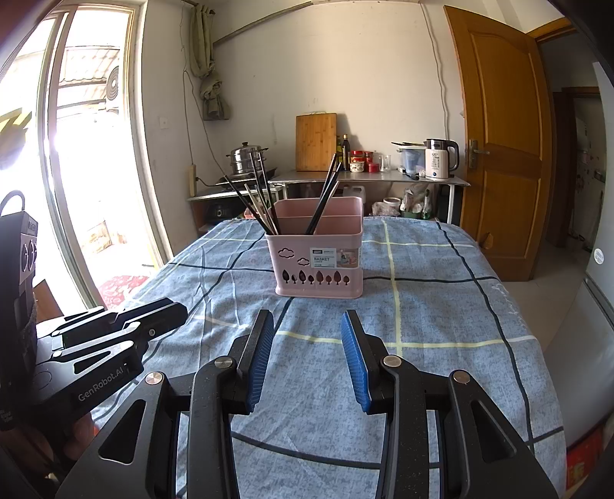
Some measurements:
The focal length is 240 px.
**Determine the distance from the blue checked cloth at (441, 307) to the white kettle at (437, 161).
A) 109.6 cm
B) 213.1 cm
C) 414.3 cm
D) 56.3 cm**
A

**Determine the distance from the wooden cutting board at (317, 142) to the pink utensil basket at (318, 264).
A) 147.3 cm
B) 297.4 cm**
A

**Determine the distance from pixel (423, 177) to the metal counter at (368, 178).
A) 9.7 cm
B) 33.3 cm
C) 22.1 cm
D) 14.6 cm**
B

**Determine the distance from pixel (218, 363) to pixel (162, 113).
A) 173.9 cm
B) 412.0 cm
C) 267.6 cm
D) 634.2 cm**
A

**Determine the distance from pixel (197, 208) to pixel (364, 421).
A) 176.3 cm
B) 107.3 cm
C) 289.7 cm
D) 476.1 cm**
A

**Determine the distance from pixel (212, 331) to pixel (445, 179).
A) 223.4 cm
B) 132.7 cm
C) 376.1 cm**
B

